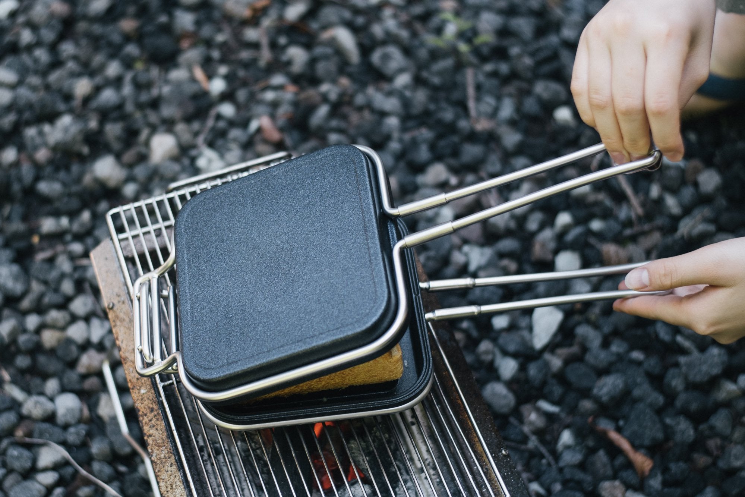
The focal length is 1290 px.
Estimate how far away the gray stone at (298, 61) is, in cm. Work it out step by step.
Endpoints: (295, 45), (295, 74)
True size ≈ 2.4 cm
Size in pixels = 74 − 45 = 29 px
Depth = focal length × true size / size in pixels = 1290 × 2.4 / 29 = 106.8 cm
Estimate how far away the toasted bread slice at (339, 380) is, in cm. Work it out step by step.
Endpoints: (250, 401), (398, 344)
True size ≈ 9.2 cm
Size in pixels = √((398 − 250)² + (401 − 344)²) = 159 px
Depth = focal length × true size / size in pixels = 1290 × 9.2 / 159 = 74.6 cm
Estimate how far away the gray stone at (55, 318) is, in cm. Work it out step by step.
Endpoints: (43, 318), (70, 318)
True size ≈ 2.0 cm
Size in pixels = 70 − 43 = 27 px
Depth = focal length × true size / size in pixels = 1290 × 2.0 / 27 = 95.6 cm
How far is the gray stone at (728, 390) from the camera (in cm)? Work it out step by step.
Endpoints: (711, 393), (741, 393)
True size ≈ 2.1 cm
Size in pixels = 741 − 711 = 30 px
Depth = focal length × true size / size in pixels = 1290 × 2.1 / 30 = 90.3 cm
